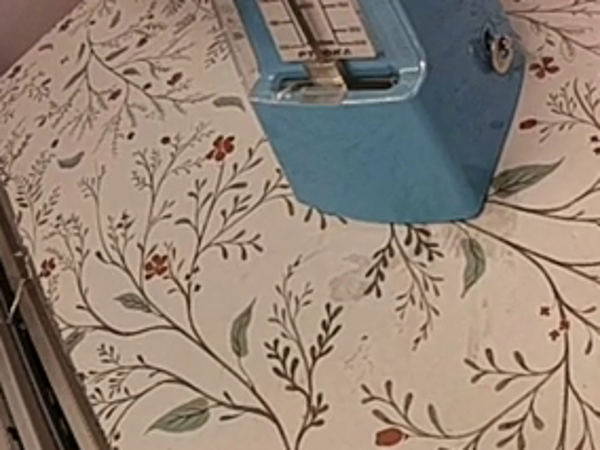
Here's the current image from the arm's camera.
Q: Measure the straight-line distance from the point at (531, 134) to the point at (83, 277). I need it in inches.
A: About 10 in.
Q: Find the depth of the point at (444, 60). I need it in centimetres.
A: About 26 cm.
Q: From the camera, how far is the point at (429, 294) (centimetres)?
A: About 28 cm.
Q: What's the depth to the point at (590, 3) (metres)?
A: About 0.33 m.
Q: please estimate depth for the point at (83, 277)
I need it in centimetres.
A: About 39 cm.
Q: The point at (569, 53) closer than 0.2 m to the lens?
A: No.
